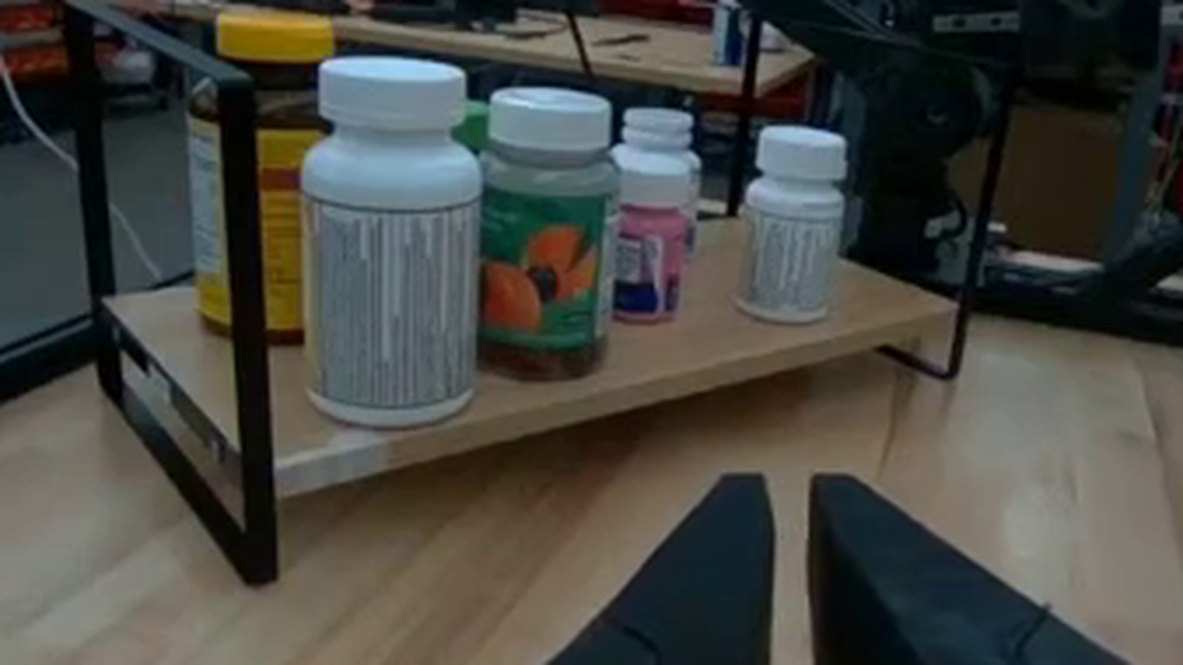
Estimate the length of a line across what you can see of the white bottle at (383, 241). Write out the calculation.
Actual span ≈ 6.0 cm
Edge pixels: (306, 241), (477, 241)
Apparent span = 477 − 306 = 171 px
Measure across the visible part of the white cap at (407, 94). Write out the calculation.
Actual span ≈ 4.8 cm
Edge pixels: (320, 94), (463, 94)
Apparent span = 463 − 320 = 143 px
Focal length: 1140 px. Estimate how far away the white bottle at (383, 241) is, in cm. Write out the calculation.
Distance = focal length × actual span ÷ apparent span = 1140 × 6.0 ÷ 171 = 40.0 cm
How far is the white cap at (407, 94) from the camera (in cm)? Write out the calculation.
Distance = focal length × actual span ÷ apparent span = 1140 × 4.8 ÷ 143 = 38.3 cm
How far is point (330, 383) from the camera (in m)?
0.40
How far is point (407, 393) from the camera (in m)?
0.42
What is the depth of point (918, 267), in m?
0.78
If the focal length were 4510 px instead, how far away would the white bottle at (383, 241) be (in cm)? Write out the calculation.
Distance = focal length × actual span ÷ apparent span = 4510 × 6.0 ÷ 171 = 158.2 cm
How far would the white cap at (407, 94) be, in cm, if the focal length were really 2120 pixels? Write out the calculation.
Distance = focal length × actual span ÷ apparent span = 2120 × 4.8 ÷ 143 = 71.2 cm
